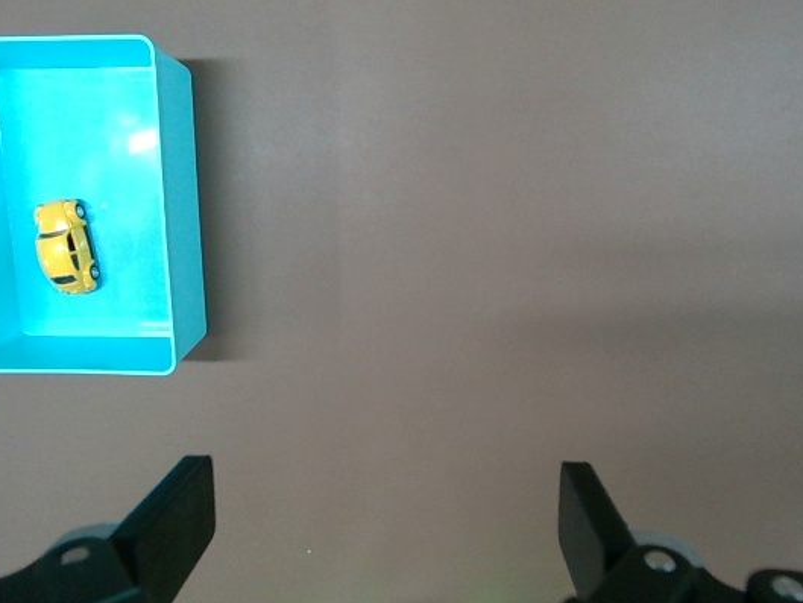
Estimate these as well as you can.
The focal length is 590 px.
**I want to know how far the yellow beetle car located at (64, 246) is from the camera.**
63 cm

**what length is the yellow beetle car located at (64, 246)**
10 cm

